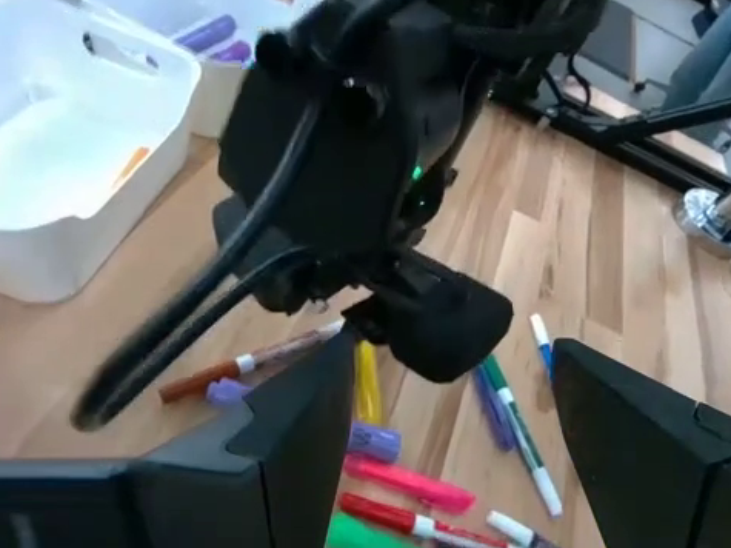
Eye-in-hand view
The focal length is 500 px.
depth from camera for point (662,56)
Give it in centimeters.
Roughly 313.8 cm.
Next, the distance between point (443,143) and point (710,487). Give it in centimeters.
About 13.2 cm apart.
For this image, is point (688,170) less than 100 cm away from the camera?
yes
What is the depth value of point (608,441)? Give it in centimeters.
7.9 cm or so.
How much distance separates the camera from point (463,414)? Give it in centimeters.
It's about 35.2 cm away.
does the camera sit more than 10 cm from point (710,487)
no
